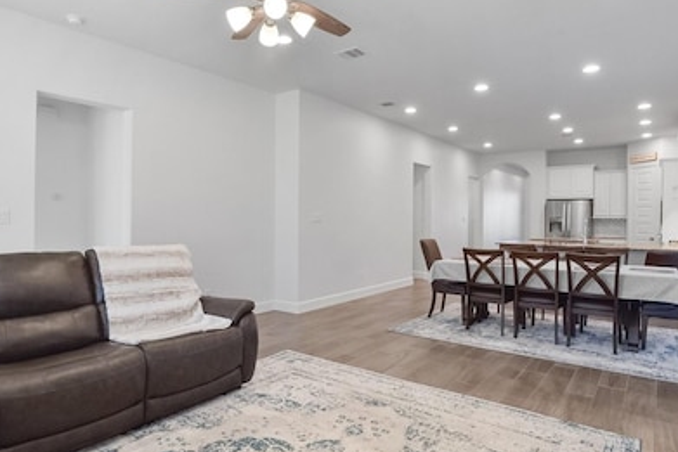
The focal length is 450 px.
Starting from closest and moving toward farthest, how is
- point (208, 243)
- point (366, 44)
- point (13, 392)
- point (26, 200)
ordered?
1. point (13, 392)
2. point (26, 200)
3. point (366, 44)
4. point (208, 243)

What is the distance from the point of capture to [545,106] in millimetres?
6548

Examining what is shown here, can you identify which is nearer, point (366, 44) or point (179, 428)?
point (179, 428)

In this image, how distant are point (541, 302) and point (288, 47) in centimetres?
353

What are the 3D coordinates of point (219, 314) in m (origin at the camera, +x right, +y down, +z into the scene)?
(-0.88, 0.63, 3.22)

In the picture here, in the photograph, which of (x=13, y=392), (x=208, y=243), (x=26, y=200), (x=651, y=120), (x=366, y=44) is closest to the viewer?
(x=13, y=392)

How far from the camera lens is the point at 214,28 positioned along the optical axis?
383 centimetres

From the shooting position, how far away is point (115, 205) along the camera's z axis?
14.4 ft

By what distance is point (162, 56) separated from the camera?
4480 millimetres

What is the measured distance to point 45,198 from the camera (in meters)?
4.51

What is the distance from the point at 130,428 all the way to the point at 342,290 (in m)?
4.27

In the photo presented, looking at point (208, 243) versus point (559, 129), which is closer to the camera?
point (208, 243)

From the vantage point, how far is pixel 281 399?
304 cm

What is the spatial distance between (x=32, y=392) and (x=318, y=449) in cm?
143

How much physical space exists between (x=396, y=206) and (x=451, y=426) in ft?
17.5

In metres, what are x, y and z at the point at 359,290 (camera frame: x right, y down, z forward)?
(0.28, 0.96, 6.95)

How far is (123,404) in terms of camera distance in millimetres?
2400

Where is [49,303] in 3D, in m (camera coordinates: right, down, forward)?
(-1.73, 0.46, 2.57)

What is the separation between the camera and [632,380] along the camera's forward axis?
3.67 metres

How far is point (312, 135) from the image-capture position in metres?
5.96

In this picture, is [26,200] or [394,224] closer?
[26,200]

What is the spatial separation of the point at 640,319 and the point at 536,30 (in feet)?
9.11

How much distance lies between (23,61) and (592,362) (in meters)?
5.41
